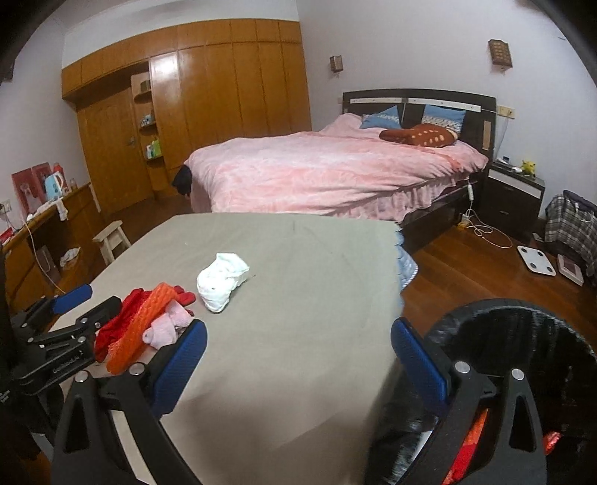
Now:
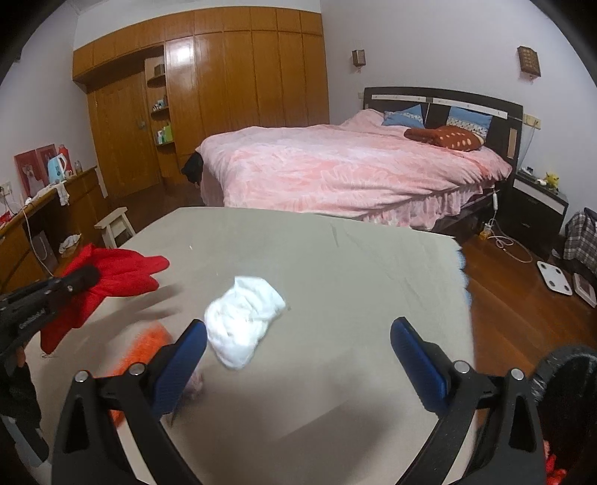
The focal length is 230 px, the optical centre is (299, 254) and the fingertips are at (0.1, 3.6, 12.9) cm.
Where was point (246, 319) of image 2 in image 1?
[223, 278]
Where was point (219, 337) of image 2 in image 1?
[206, 290]
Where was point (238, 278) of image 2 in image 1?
[219, 254]
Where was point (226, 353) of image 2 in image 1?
[210, 300]
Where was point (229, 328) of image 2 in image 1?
[212, 285]
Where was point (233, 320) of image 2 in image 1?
[215, 279]
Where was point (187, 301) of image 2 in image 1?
[185, 279]
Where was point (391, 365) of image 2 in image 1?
[325, 307]
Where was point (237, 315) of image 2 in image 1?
[217, 276]
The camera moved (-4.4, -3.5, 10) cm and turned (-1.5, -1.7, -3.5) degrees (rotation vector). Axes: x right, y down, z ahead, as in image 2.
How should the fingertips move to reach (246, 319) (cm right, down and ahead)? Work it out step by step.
Match in image 1: (223, 278)
Lens distortion: small
With the camera's turn undone = (223, 278) rotated by (1.5, 1.7, 3.5) degrees = (230, 267)
Shift in y = 267 − 319 = -52 px
Pixels from centre = 267 − 254 = 13 px
Depth = (focal length × move down − pixels from centre × move ahead) ÷ shift = (230 × (-3.5) − 13 × 10) ÷ (-52) = (-805 − 130) ÷ (-52) = -935 ÷ (-52) = 18.0 cm
Right of the camera ≈ -4.3 cm
Down from the camera ≈ 5.3 cm
Offset = (right, down, depth) − fingertips = (-4.3, 5.3, 18.0) − (0.1, 3.6, 12.9) = (-4.4, 1.7, 5.1) cm
Between the fingers? no
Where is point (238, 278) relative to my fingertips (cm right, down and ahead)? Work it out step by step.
Match in image 1: (219, 254)
Lens distortion: small
With the camera's turn undone = (219, 254) rotated by (1.5, 1.7, 3.5) degrees = (227, 243)
Shift in y = 243 − 278 = -35 px
Pixels from centre = 243 − 254 = -11 px
Depth = (focal length × move down − pixels from centre × move ahead) ÷ shift = (230 × (-3.5) − (-11) × 10) ÷ (-35) = (-805 − (-110)) ÷ (-35) = -695 ÷ (-35) = 19.9 cm
Right of the camera ≈ -5.4 cm
Down from the camera ≈ 2.2 cm
Offset = (right, down, depth) − fingertips = (-5.4, 2.2, 19.9) − (0.1, 3.6, 12.9) = (-5.5, -1.4, 7.0) cm
Between the fingers? no
